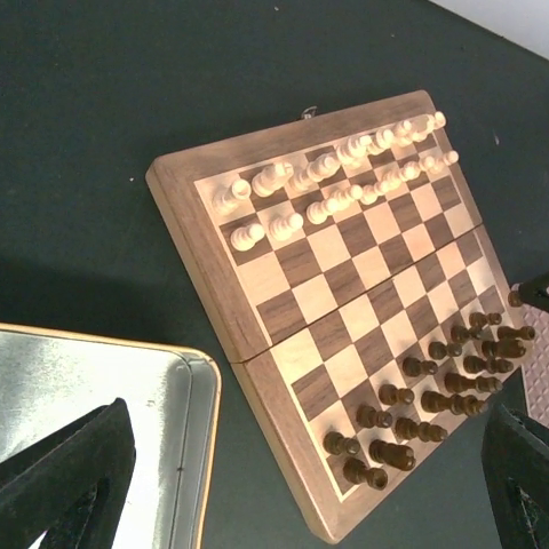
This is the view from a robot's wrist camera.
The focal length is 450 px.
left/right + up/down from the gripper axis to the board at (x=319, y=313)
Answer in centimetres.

right: 0.5 cm; down: 9.4 cm

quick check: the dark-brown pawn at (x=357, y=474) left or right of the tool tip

right

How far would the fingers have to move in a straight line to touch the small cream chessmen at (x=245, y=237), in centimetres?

around 20.8 cm

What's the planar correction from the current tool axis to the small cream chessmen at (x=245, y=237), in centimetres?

left: 4.3 cm; down: 3.1 cm

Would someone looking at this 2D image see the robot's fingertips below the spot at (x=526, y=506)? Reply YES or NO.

NO

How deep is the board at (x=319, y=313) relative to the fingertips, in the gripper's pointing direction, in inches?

around 8.4 in

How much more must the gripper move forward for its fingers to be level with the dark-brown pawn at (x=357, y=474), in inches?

around 5.9 in

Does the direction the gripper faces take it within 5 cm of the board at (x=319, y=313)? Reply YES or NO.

NO

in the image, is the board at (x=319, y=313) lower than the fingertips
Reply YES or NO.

NO

